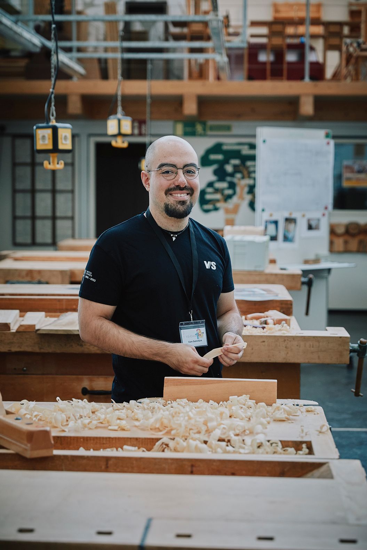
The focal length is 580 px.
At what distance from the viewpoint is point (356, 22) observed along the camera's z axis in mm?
8227

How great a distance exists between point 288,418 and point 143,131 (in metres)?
7.65

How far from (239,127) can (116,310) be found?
7.18 metres

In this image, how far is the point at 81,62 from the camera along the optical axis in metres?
8.88

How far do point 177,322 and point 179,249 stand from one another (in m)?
0.27

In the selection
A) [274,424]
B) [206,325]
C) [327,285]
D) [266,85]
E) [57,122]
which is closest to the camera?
[274,424]

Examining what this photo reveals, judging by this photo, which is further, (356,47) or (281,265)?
(356,47)

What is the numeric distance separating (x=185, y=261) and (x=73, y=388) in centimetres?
113

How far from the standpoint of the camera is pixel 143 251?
2.05 m

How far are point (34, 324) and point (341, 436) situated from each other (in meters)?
2.46

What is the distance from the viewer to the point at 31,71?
8188 mm

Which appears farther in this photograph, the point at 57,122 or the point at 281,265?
the point at 57,122

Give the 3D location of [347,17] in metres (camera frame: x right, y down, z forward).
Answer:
(2.91, -4.56, 10.26)

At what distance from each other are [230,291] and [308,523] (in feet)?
4.60

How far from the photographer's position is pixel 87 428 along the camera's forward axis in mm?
1512

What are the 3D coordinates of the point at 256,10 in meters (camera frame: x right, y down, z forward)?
(1.32, -4.76, 10.42)

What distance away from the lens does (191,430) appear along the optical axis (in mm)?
1468

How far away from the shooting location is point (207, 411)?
1558 mm

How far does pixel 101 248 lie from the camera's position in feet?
6.61

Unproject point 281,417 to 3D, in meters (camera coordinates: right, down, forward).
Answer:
(0.26, 0.39, 1.57)

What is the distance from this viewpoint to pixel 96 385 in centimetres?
288

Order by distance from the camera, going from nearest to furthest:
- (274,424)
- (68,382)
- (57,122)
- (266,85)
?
(274,424) → (68,382) → (266,85) → (57,122)

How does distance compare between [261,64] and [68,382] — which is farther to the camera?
[261,64]
